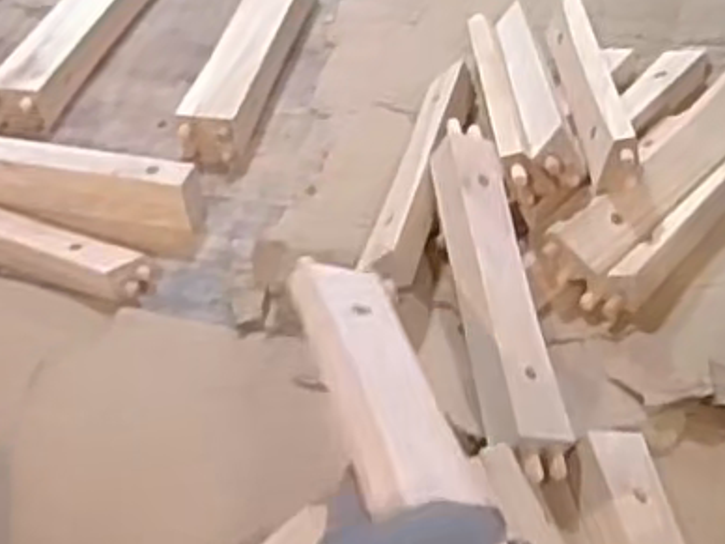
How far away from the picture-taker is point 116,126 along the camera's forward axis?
3.065 ft

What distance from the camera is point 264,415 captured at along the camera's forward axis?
2.341ft

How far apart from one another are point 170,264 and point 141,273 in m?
0.028

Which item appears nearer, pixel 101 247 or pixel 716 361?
pixel 716 361

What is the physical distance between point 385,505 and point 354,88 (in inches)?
22.36

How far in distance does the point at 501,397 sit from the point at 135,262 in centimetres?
29.7

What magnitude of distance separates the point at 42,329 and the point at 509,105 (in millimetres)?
370

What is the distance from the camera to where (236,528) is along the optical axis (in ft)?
2.173

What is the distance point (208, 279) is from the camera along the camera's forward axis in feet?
2.660

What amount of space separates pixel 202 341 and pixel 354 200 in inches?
6.63

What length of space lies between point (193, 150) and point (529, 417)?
387 mm

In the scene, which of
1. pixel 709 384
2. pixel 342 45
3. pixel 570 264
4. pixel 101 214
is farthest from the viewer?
pixel 342 45

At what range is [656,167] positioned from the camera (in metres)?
0.777

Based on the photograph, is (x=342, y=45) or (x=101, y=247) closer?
(x=101, y=247)

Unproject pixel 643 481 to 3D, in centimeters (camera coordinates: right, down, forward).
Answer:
(16.2, 12.0, 62.4)

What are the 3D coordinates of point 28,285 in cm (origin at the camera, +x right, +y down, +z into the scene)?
(-23.5, 0.8, 79.6)

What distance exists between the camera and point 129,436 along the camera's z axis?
710 mm

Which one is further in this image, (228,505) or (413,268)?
(413,268)

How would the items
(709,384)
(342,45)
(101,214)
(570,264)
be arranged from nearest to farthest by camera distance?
(709,384) < (570,264) < (101,214) < (342,45)

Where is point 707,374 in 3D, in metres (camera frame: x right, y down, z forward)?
(0.217, 0.065, 0.674)

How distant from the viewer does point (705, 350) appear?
2.265 feet

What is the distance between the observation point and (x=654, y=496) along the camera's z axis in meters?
0.618

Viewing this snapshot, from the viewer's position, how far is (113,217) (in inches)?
33.15
